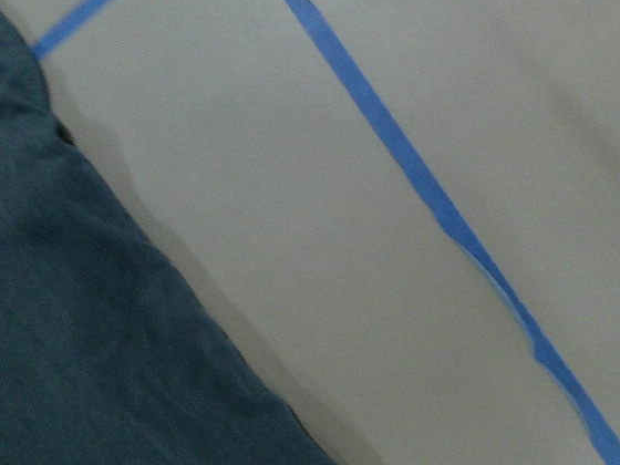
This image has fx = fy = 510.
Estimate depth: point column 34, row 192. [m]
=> Around 0.249 m.
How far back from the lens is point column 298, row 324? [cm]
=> Roughly 23.1 cm.
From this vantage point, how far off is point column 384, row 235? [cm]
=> Maybe 22.3 cm.
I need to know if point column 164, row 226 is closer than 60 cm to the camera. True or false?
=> true
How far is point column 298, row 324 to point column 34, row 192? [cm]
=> They're about 14.3 cm apart.
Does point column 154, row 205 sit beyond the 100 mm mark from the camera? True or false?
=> true
